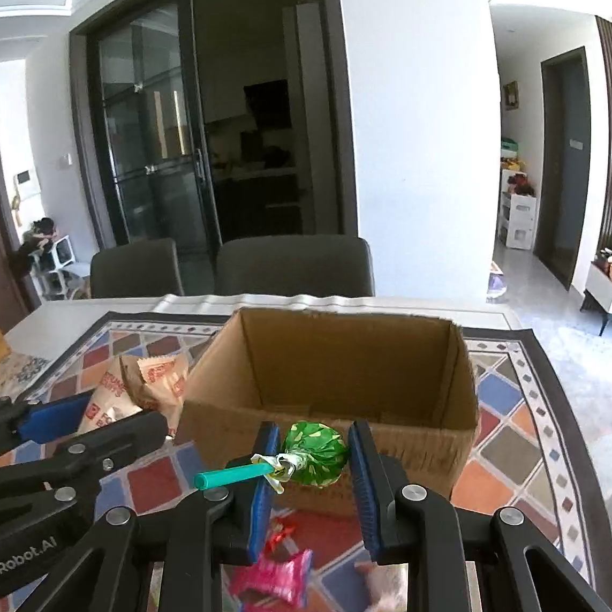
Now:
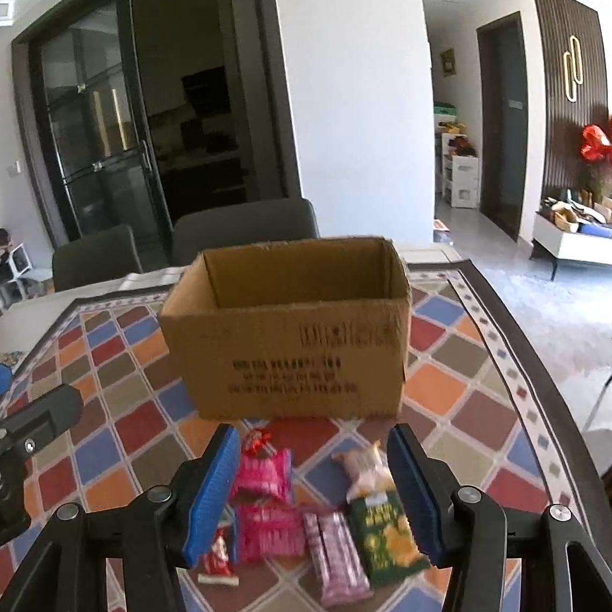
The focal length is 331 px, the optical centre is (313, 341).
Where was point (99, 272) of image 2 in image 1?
[138, 284]
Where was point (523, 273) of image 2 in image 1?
[573, 325]
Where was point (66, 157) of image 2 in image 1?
[119, 155]
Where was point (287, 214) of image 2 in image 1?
[341, 251]
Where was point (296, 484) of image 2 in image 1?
[312, 588]
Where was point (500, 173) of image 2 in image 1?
[557, 216]
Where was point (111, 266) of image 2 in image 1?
[151, 280]
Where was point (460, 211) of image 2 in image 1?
[514, 252]
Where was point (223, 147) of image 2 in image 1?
[281, 162]
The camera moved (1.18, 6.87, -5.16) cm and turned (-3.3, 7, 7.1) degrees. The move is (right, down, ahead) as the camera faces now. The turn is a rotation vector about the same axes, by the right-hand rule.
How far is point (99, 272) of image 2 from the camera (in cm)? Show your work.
In image 1: (138, 284)
Lens distortion: too large to triangulate
Depth ≈ 85.9 cm
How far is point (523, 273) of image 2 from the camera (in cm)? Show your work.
In image 1: (573, 325)
Lens distortion: too large to triangulate
Depth ≈ 199.4 cm
